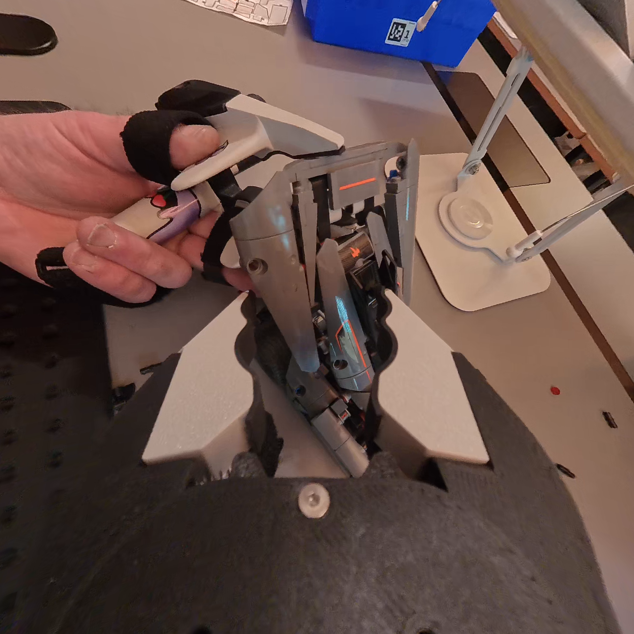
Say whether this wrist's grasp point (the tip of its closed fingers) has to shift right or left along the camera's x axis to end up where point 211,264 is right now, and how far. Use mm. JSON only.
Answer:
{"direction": "left", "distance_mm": 69}

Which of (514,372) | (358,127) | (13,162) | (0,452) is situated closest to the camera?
(13,162)

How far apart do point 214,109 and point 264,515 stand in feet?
0.538

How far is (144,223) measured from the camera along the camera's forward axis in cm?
15.1

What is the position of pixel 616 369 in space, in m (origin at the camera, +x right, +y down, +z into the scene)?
(0.354, 0.063, 0.314)

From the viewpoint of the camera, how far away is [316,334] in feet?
0.475

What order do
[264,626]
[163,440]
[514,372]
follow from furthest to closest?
[514,372] > [163,440] > [264,626]

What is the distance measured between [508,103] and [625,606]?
473 mm

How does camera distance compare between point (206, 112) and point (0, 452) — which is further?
point (0, 452)

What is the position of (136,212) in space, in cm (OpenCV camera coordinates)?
(-10.3, -6.0, 15.1)

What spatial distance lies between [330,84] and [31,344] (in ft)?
1.521

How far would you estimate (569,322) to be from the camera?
324mm

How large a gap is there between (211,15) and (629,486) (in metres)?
0.768

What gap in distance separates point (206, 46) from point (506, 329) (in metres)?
0.526

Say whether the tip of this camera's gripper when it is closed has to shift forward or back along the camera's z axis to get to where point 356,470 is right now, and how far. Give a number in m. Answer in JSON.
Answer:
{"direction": "forward", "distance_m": 0.026}

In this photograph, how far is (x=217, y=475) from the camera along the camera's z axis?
0.216 ft

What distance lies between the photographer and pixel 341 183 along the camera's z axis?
121 mm

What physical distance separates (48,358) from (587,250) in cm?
61.7

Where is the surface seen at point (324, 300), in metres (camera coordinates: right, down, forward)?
(0.004, -0.008, 0.136)

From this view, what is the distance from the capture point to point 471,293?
0.305m

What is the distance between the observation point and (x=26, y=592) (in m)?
0.145

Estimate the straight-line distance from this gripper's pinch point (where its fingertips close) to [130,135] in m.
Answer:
0.112

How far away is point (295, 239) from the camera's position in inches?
4.64

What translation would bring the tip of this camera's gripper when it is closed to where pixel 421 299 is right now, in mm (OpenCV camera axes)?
(115, -4, 139)

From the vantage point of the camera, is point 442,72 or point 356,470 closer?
point 356,470

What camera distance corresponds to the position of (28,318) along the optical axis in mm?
191
